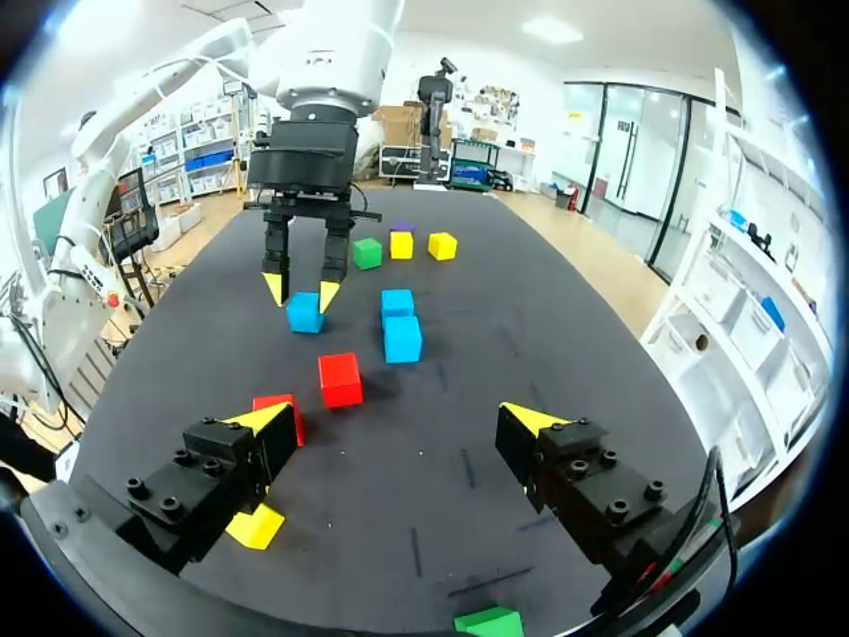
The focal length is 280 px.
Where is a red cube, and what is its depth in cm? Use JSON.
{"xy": [337, 370], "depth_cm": 20.2}
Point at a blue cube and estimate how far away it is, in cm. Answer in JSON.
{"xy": [305, 317], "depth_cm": 25.9}
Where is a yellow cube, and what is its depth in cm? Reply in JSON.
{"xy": [441, 244], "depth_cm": 39.6}
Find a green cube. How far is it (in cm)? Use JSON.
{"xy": [366, 248], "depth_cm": 36.2}
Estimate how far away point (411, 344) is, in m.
0.241
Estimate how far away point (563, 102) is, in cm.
327.8
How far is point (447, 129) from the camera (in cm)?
325.4
